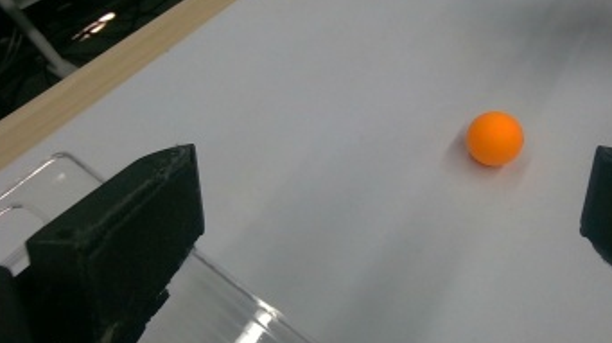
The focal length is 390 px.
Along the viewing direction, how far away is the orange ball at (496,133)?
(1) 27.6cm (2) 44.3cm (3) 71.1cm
(1) 27.6cm
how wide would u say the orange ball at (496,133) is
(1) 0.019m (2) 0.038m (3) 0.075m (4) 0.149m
(2) 0.038m
